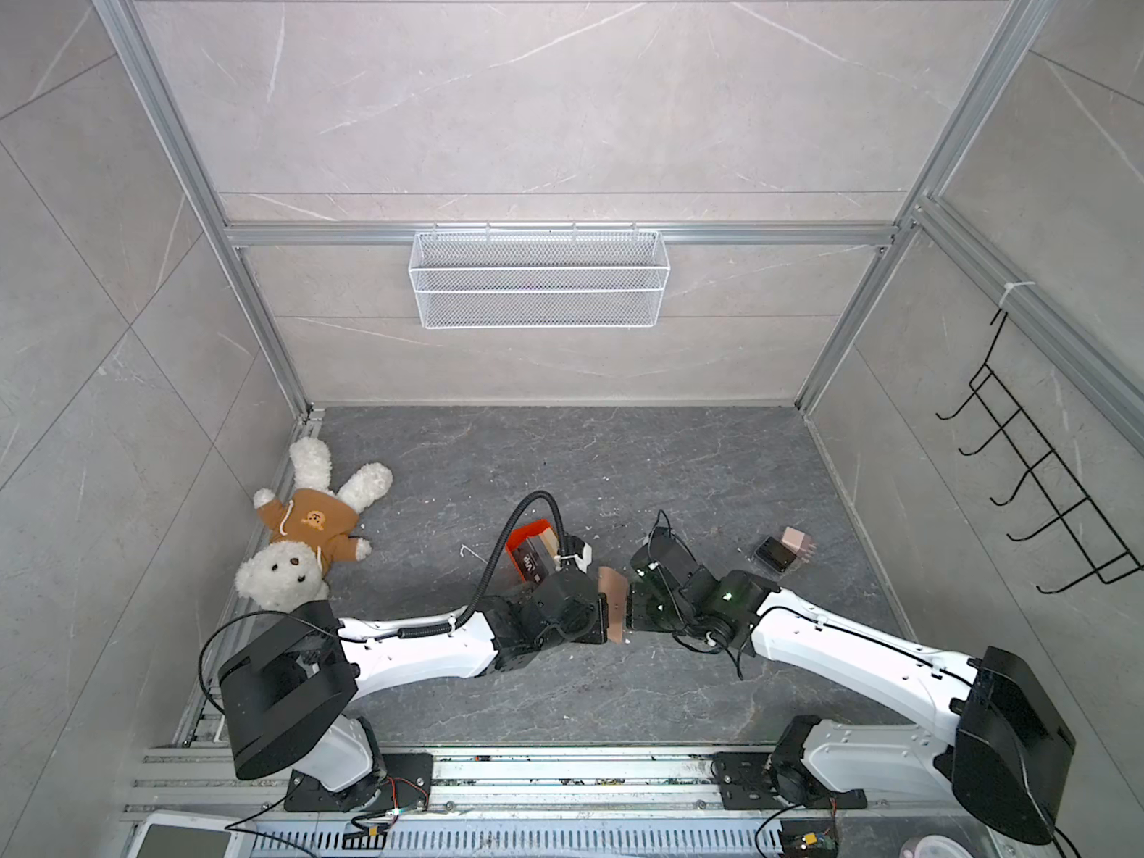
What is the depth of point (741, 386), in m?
1.243
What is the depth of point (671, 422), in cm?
120.0
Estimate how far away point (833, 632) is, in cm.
50.9
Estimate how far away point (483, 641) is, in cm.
56.8
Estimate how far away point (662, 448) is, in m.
1.153
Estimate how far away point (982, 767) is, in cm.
41.2
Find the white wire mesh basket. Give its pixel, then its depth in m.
(603, 295), 1.004 m
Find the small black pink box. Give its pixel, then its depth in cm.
(779, 555), 96.0 cm
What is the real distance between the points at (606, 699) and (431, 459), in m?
0.586
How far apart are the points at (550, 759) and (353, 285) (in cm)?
90.1
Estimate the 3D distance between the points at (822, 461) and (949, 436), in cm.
33.9
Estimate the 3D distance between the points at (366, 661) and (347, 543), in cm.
51.8
